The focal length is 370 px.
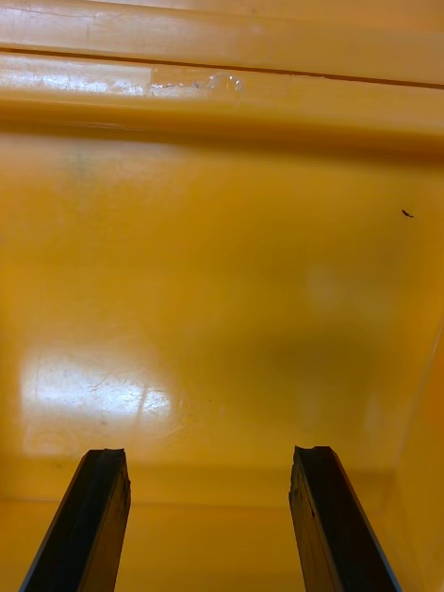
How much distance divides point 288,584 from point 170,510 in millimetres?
95

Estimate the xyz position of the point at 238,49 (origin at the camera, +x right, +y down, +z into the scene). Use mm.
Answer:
(5, -82, 121)

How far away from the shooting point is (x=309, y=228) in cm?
20.9

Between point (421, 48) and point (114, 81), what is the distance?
104mm

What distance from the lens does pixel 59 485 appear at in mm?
275

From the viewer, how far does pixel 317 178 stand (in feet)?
0.65

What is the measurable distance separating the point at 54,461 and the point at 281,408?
0.17 metres

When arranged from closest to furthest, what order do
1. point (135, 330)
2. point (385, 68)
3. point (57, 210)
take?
point (385, 68), point (57, 210), point (135, 330)

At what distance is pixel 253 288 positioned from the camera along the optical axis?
22.1 cm

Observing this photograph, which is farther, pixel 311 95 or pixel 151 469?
pixel 151 469

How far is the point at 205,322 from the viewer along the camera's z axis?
9.00 inches

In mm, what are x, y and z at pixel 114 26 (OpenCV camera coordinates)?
(-35, -89, 117)

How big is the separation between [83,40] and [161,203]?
0.296 feet

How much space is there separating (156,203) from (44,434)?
180 mm

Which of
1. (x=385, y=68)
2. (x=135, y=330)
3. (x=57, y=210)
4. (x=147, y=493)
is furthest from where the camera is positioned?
(x=147, y=493)

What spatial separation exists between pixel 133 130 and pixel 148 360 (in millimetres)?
136

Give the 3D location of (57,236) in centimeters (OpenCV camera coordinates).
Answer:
(-9.3, -3.4, 20.4)

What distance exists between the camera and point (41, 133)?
0.603 ft

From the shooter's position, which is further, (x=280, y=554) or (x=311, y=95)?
(x=280, y=554)

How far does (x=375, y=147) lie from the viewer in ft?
0.60

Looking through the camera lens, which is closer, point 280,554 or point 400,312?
point 400,312

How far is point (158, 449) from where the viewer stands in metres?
0.26

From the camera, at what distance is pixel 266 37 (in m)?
0.12
